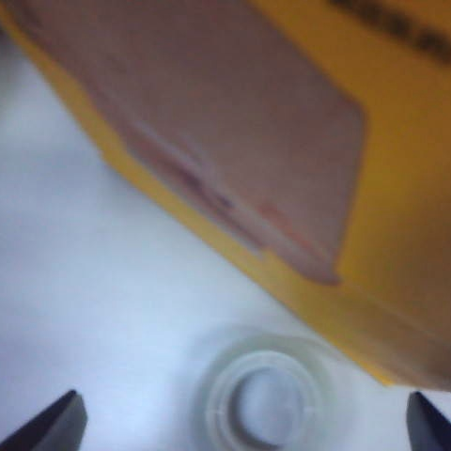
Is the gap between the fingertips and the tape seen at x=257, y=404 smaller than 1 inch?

No

